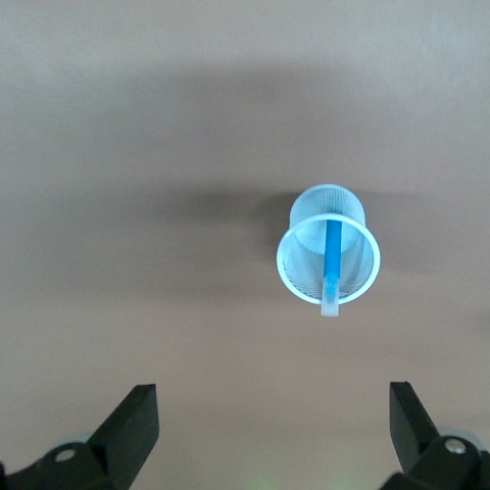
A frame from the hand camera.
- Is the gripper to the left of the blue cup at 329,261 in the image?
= Yep
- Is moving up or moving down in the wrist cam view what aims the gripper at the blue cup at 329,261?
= up
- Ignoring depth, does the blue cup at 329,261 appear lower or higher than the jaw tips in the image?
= Higher
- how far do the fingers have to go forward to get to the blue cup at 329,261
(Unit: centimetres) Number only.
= 20.8
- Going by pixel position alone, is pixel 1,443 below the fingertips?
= Yep
